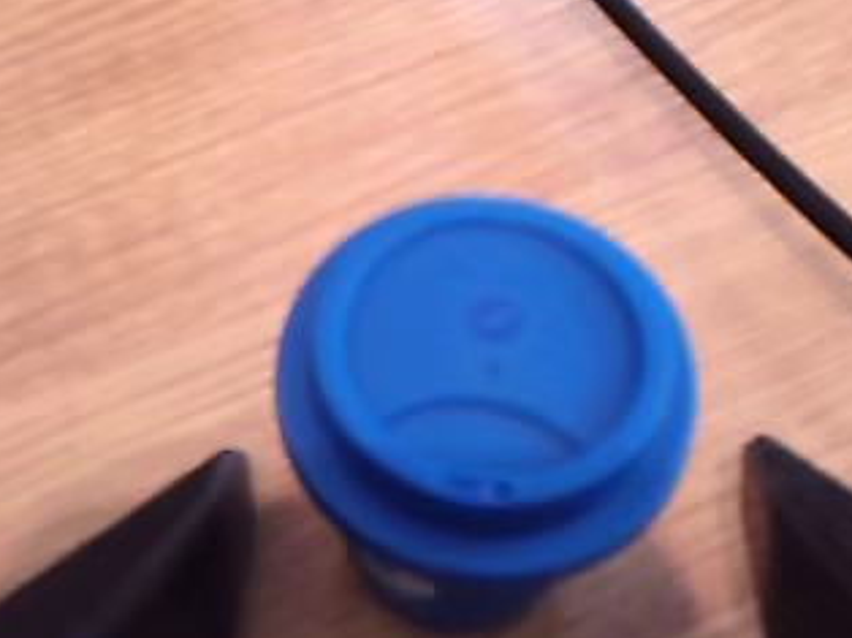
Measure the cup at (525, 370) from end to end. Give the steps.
Actual size ≈ 3.4 cm
Endpoints: (315, 498), (661, 289)
Size in the image = √((661 − 315)² + (498 − 289)²) = 404 px
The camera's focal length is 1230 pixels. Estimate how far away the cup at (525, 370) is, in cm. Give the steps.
Distance = focal length × actual size ÷ size in the image = 1230 × 3.4 ÷ 404 = 10.4 cm
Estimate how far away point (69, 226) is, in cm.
15.4
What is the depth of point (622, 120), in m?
0.172
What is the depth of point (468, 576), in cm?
9.6
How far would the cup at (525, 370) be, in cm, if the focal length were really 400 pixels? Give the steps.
Distance = focal length × actual size ÷ size in the image = 400 × 3.4 ÷ 404 = 3.4 cm
